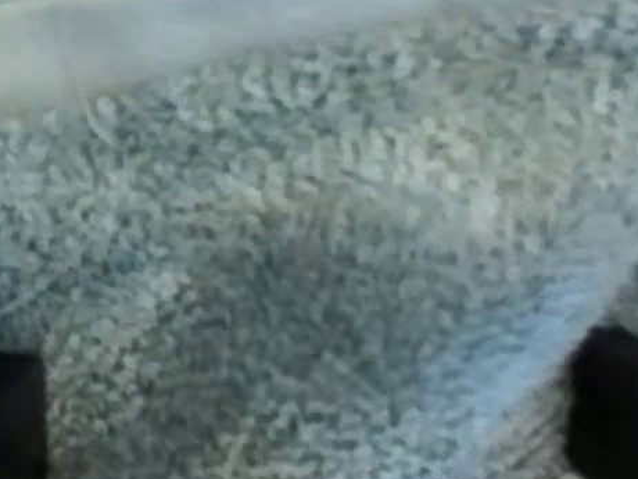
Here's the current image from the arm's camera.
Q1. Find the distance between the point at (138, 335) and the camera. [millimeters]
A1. About 146 millimeters

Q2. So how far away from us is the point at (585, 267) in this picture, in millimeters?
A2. About 156 millimeters

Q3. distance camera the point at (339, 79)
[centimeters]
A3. About 14.3 centimeters

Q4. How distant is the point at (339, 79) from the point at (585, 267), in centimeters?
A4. About 4.5 centimeters

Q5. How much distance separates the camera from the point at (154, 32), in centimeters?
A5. About 13.5 centimeters

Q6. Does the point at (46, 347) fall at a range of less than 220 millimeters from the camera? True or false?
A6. True

